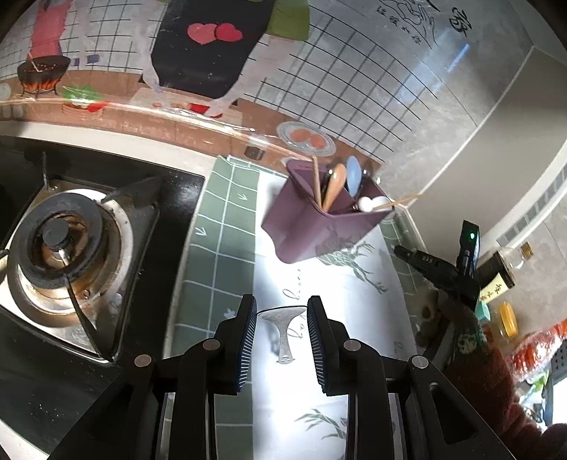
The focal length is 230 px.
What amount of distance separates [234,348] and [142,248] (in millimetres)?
199

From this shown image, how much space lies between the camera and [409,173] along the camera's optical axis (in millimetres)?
445

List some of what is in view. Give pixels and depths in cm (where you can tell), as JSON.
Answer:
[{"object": "green tiled mat", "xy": [220, 232], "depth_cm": 28.6}, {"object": "blue spoon", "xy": [353, 177], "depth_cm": 32.7}, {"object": "wooden spoon", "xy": [334, 186], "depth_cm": 30.1}, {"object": "gas stove burner", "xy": [61, 246]}, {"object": "small flat metal utensil", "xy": [282, 330]}, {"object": "white spoon", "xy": [369, 203], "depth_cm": 28.4}]

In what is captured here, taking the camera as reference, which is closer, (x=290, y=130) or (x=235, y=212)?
(x=235, y=212)

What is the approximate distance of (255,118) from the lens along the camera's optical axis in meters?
0.354

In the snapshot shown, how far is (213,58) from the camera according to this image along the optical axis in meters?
0.267

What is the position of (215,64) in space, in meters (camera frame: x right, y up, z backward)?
(-0.103, 0.258, -0.275)

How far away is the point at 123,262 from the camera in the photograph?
7.73 inches

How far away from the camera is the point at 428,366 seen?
55 millimetres

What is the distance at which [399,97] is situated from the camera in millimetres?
319

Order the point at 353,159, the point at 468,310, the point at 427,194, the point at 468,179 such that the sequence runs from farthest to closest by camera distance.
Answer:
1. the point at 427,194
2. the point at 468,179
3. the point at 353,159
4. the point at 468,310

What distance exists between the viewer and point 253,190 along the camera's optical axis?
1.235 feet

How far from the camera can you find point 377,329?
30.5 centimetres

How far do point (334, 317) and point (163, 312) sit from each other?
0.697 ft

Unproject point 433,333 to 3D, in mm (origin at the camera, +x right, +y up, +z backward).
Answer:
(293, -196, -341)

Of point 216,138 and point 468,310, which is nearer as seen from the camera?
point 468,310

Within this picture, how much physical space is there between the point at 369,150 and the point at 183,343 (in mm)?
432

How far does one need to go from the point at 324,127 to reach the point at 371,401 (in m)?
0.400
